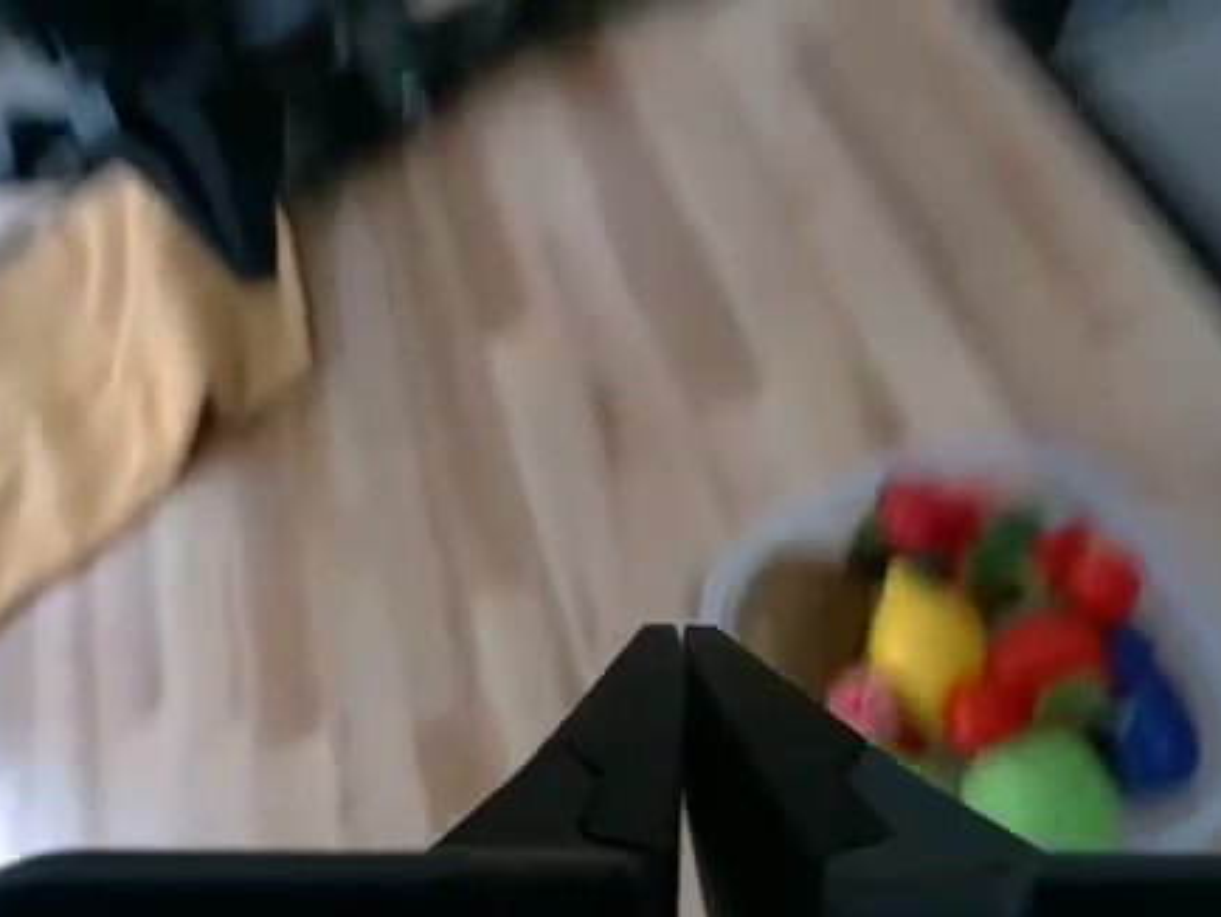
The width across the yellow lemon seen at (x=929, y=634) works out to 4.0 cm.
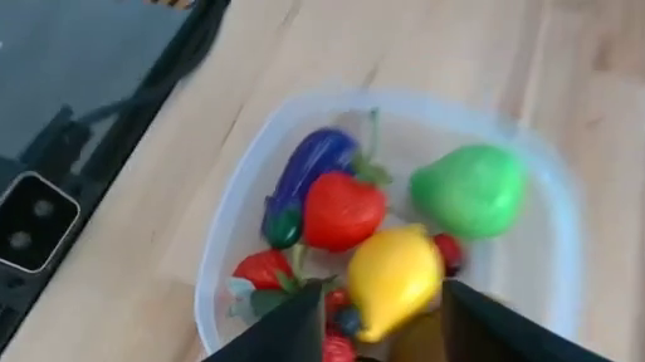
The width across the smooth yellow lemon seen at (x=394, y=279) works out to 4.3 cm.
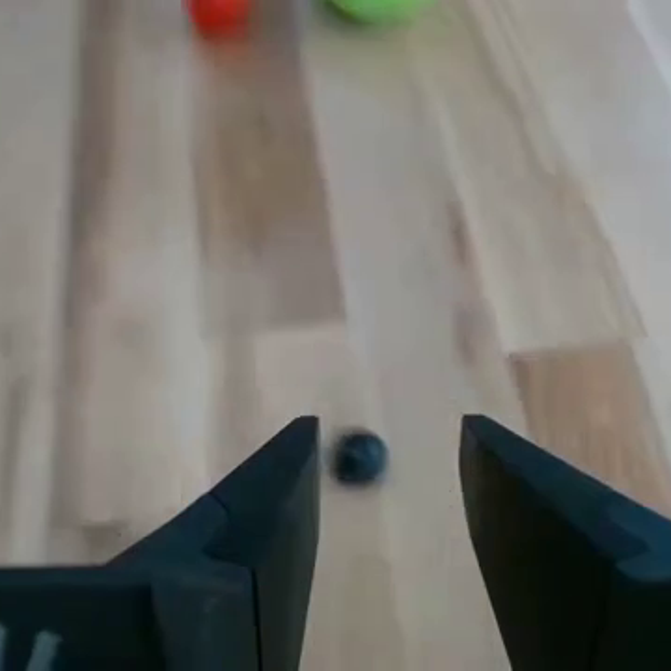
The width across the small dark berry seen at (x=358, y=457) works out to 1.4 cm.
